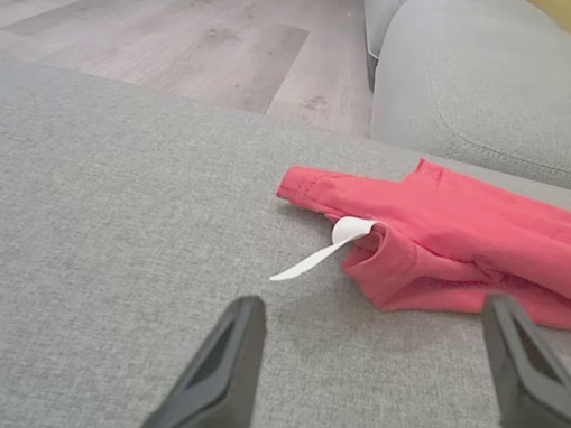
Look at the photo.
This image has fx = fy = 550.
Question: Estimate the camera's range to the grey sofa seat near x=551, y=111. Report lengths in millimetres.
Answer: The grey sofa seat near x=551, y=111 sits about 649 millimetres away.

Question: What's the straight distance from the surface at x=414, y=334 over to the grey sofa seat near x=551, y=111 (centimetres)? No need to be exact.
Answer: Approximately 55 centimetres.

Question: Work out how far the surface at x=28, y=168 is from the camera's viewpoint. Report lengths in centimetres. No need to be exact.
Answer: The depth is 28 centimetres.

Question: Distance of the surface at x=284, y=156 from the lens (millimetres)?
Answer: Maybe 337 millimetres.

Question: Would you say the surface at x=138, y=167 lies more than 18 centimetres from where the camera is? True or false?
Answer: True.

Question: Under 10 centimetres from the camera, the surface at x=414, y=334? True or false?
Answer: False.

